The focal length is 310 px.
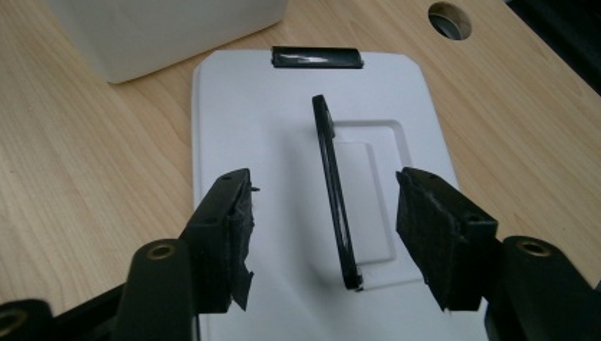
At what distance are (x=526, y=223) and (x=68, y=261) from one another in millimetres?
323

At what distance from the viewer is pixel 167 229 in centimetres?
19.4

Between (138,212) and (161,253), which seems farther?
(138,212)

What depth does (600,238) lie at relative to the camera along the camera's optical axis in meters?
0.260

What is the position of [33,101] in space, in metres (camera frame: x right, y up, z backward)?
(-0.176, 0.046, -0.203)

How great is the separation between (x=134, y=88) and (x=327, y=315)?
19.8 centimetres

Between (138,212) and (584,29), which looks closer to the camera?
(138,212)

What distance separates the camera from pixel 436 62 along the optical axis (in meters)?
0.289

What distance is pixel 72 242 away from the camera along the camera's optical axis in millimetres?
180

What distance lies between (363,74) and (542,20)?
1.605m

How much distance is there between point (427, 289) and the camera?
0.188m

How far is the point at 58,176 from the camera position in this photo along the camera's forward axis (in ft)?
0.625

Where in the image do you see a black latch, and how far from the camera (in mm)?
(317, 56), 222 mm

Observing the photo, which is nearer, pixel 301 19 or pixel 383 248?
pixel 383 248

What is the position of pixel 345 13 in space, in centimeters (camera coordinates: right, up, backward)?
(4.2, 14.4, -28.7)

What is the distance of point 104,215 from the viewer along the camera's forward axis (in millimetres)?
189

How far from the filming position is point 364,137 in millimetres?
219

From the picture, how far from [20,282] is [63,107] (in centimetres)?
11.0

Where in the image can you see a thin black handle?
(332, 184)
